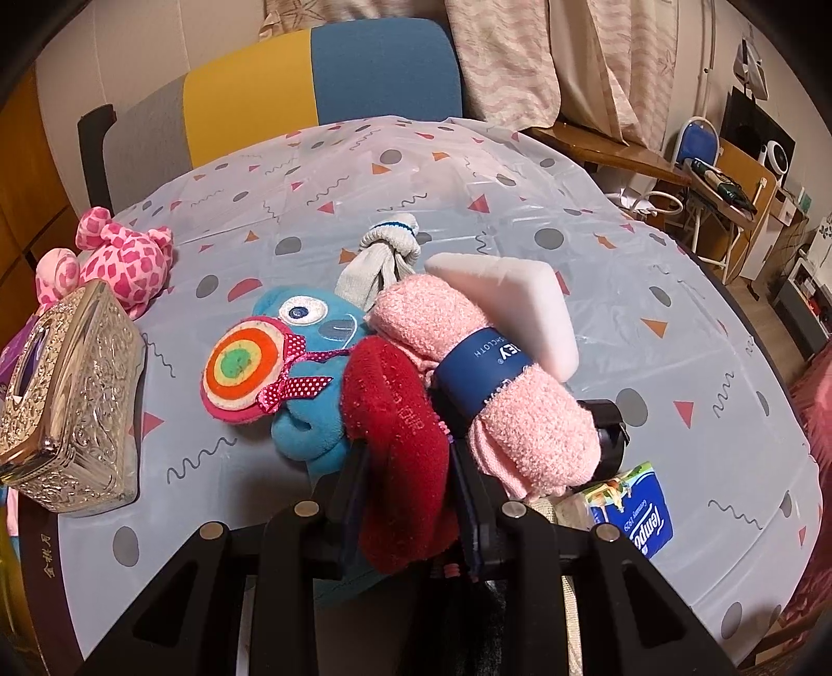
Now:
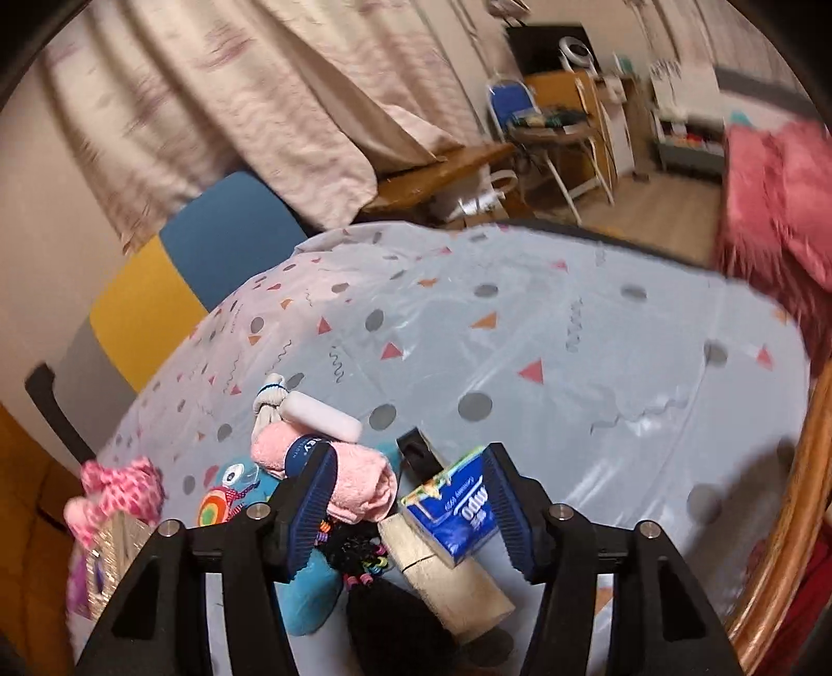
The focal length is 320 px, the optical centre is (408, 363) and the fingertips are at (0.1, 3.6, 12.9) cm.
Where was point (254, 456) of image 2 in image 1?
[387, 311]
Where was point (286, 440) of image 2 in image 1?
[464, 318]
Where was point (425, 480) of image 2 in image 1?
[607, 477]
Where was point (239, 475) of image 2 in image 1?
[317, 317]
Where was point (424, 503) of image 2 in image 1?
[608, 511]
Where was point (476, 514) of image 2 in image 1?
[642, 547]
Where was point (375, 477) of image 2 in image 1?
[595, 458]
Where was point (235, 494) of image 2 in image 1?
[303, 347]
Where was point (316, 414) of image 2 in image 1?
[549, 310]
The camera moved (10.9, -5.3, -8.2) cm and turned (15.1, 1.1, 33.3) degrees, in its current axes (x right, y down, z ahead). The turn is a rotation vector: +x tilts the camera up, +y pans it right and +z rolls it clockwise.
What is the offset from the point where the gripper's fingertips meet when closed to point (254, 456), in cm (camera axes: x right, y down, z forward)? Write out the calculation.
Same point in image 1: (387, 311)
Lens distortion: too large to triangulate
Depth by eye ≈ 22.6 cm
Right of the camera ≈ -12.3 cm
Down from the camera ≈ 7.4 cm
Offset = (right, down, depth) - fingertips = (-12.3, 7.4, 22.6) - (0.1, 3.6, 12.9) = (-12.4, 3.8, 9.7) cm
Between the fingers? no
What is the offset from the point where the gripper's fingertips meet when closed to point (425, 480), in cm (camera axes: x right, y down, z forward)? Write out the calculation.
Same point in image 1: (607, 477)
Lens distortion: too large to triangulate
Depth by eye ≈ 20.4 cm
Right of the camera ≈ 1.1 cm
Down from the camera ≈ 7.9 cm
Offset = (right, down, depth) - fingertips = (1.1, 7.9, 20.4) - (0.1, 3.6, 12.9) = (1.0, 4.3, 7.5) cm
Between the fingers? no
